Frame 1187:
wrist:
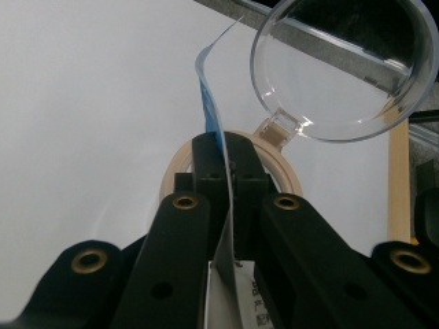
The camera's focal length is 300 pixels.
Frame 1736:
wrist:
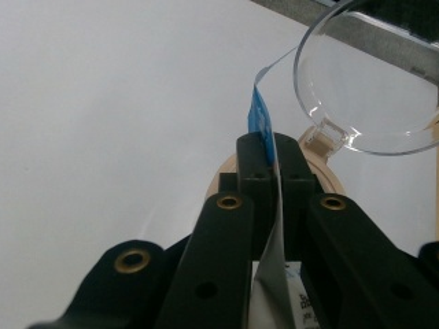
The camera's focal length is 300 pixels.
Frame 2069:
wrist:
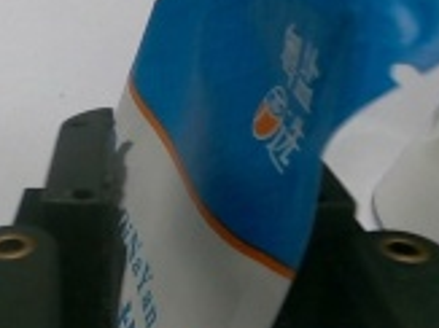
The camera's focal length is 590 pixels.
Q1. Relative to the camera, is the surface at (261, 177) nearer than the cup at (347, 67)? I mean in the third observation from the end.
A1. yes

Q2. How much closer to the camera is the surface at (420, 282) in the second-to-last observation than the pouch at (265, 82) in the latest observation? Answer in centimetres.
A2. 2.6 cm

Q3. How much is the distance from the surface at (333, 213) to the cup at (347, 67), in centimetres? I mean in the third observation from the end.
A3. 17.5 cm

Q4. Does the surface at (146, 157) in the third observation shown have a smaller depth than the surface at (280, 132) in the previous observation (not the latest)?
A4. yes

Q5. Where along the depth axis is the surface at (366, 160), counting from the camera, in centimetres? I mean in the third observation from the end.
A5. 33.2 cm

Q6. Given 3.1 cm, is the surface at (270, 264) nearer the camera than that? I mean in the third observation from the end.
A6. no

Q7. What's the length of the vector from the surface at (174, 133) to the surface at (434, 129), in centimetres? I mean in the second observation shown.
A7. 19.2 cm

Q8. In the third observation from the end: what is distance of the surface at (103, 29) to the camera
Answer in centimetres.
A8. 29.5 cm

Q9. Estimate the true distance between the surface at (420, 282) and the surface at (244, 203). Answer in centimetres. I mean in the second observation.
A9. 4.2 cm

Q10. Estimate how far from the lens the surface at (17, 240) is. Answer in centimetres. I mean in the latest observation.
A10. 7.5 cm

